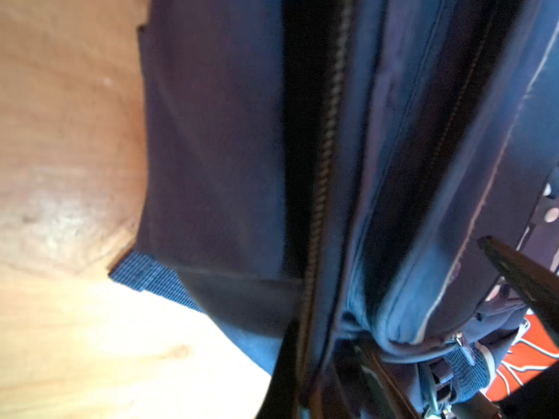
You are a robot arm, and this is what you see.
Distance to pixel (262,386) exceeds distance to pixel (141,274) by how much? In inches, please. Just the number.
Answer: 2.6
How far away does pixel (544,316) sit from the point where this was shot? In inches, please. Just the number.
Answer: 4.3
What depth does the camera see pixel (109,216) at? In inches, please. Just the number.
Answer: 3.9
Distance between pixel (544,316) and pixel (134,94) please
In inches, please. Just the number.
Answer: 8.3
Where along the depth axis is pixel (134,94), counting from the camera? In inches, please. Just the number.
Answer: 3.5
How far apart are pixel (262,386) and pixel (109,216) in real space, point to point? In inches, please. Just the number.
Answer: 6.1
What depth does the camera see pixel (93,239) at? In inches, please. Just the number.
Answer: 4.0
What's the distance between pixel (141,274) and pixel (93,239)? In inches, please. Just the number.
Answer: 0.9
